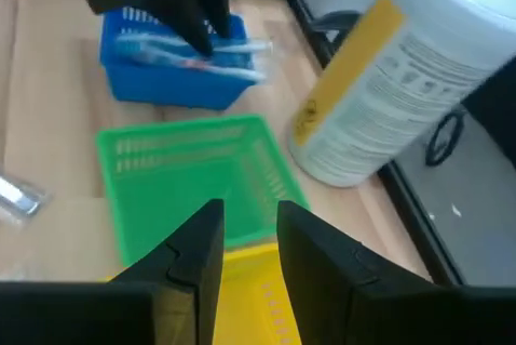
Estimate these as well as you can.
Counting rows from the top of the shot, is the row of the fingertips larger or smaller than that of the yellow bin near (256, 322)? smaller
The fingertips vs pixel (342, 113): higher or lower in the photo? lower
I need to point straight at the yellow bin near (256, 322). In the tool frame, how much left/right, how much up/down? right: 0.015 meters, then down: 0.168 meters
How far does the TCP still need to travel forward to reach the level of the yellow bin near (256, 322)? about 0.115 meters
